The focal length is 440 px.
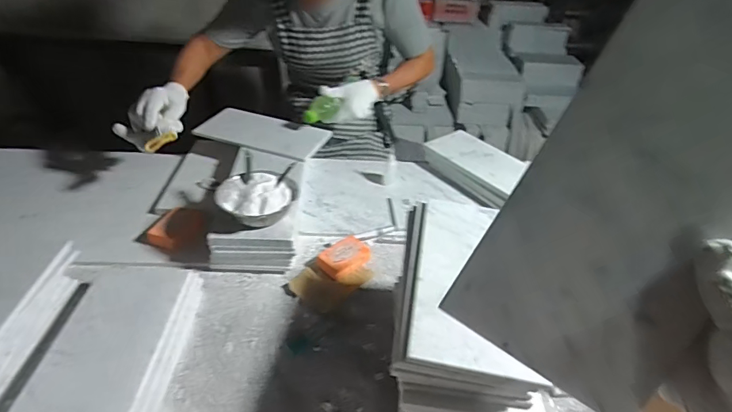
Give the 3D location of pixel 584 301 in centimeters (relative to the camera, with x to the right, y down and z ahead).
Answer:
(15.2, 6.7, 30.8)

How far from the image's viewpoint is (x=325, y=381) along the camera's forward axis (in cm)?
69.9

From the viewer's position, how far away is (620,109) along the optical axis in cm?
31.2

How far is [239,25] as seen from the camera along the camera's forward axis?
1197 mm

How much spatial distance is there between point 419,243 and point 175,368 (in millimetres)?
405

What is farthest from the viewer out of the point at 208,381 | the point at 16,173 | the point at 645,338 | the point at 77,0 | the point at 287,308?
the point at 77,0

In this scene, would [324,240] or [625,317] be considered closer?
[625,317]

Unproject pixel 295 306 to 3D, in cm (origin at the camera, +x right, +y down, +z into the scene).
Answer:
(-12.6, 18.0, 79.2)

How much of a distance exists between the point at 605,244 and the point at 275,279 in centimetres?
64.2

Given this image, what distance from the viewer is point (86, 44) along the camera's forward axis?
1855 millimetres

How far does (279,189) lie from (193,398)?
393 mm

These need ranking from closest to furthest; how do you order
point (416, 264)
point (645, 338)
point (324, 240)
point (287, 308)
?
point (645, 338) → point (416, 264) → point (287, 308) → point (324, 240)

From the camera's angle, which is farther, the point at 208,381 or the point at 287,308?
the point at 287,308

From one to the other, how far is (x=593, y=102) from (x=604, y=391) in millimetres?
202

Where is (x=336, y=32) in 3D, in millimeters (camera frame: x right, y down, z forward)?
(-77, -460, 1178)

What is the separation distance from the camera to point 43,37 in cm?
180.3

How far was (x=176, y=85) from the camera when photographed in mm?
1033

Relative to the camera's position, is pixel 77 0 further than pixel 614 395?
Yes

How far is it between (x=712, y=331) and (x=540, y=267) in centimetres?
10.5

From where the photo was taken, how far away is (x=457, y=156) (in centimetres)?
114.5

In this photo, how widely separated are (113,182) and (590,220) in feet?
3.47

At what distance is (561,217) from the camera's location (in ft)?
1.02

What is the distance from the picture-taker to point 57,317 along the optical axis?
73.5cm
